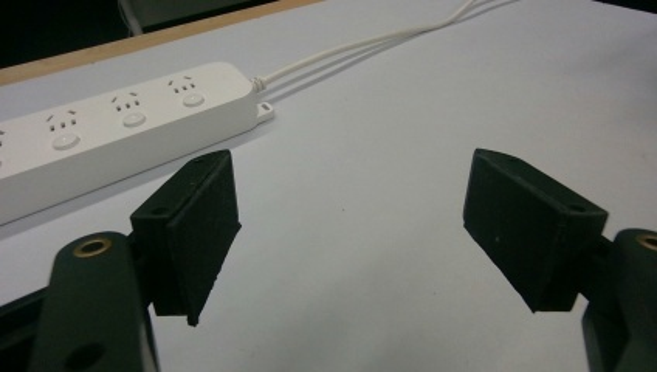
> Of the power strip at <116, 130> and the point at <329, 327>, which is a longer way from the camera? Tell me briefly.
The power strip at <116, 130> is farther.
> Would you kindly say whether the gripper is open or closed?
It is open.
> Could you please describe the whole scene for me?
Two dark gripper fingers reach in from the left and right over a pale, mostly bare surface. A white power strip with several sockets and round buttons lies at the left, and its white cord runs off toward the top of the photo. A light brown edge and a dark area can be seen at the upper left.
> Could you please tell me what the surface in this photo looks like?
It is a smooth, plain white or pale grey surface, like a tabletop.
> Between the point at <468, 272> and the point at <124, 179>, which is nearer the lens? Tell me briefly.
Should be the point at <468, 272>.
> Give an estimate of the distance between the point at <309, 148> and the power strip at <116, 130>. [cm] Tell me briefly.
I'd say 13.0 cm.
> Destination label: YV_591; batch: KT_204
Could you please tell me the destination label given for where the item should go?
YV_591
